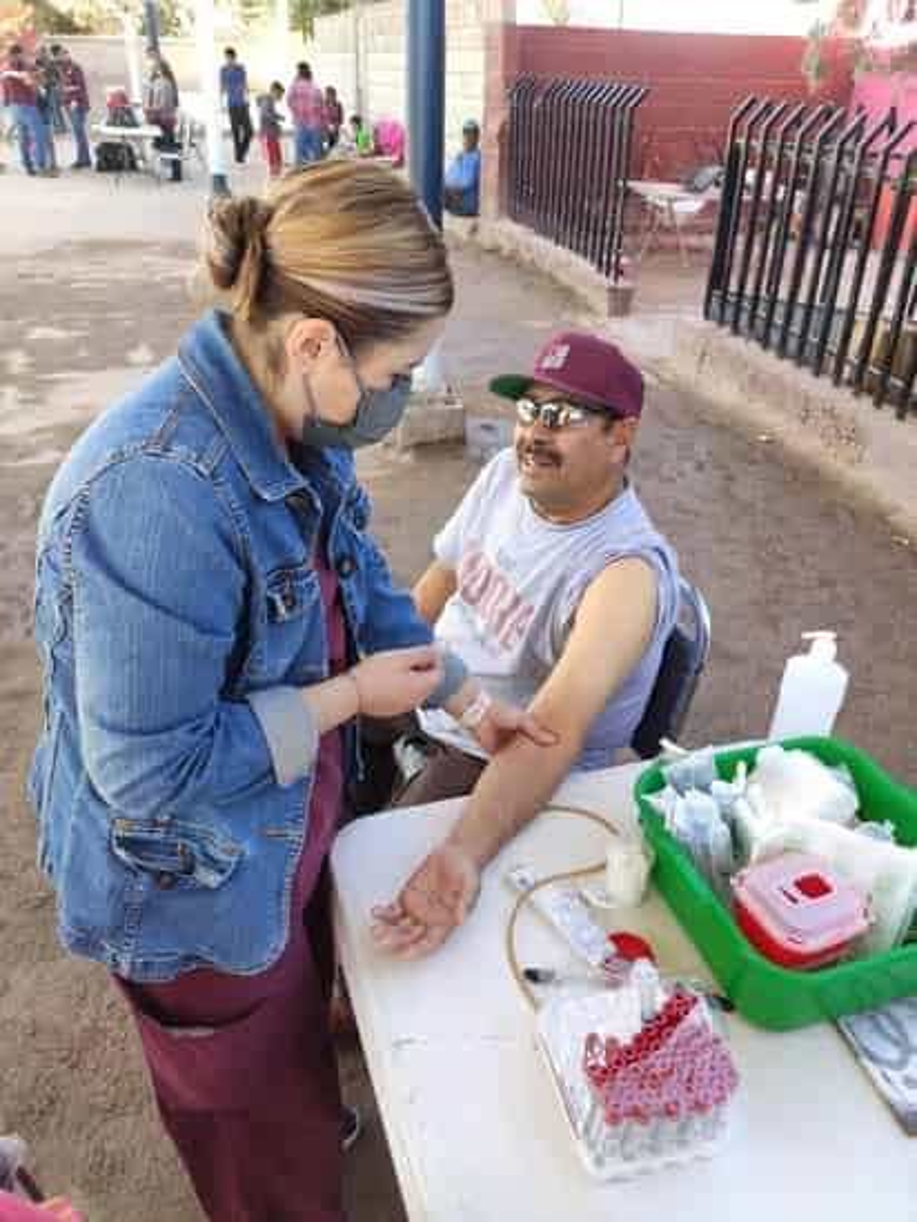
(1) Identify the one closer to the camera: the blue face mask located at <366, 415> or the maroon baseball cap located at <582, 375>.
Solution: the blue face mask
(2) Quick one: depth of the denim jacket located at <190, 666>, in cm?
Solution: around 116.6 cm
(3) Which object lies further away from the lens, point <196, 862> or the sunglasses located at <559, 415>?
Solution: the sunglasses located at <559, 415>
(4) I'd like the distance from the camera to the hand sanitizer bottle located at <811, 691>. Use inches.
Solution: around 61.0 in
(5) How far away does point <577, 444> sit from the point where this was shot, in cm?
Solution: around 177.4 cm
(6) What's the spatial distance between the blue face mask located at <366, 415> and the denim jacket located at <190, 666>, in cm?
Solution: around 31.8 cm
